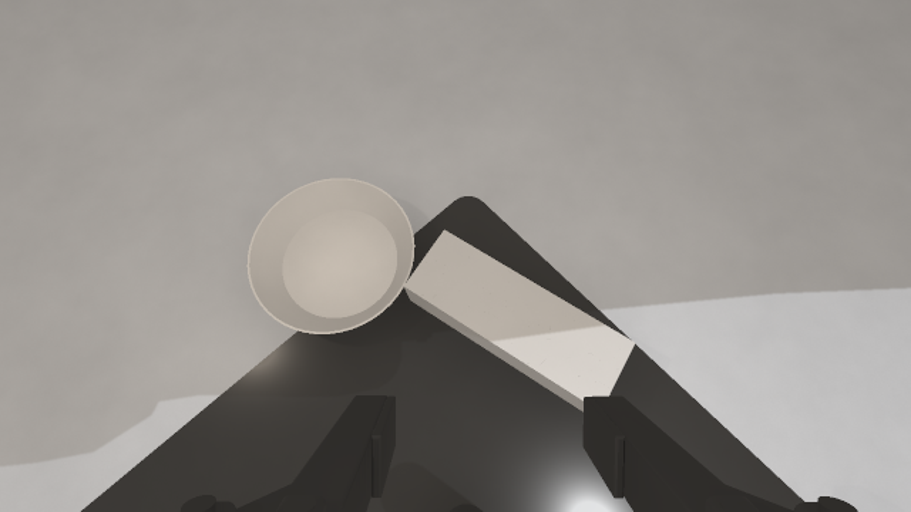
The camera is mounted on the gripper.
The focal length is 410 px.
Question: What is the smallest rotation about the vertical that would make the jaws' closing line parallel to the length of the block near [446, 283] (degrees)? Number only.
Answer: 33

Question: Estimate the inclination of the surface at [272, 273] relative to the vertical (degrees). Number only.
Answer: 35

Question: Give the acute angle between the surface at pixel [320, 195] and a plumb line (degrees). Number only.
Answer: 32

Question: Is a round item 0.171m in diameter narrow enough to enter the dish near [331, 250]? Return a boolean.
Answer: False

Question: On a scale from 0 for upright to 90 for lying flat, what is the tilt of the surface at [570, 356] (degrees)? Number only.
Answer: 90

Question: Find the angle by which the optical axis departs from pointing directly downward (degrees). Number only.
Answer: 20

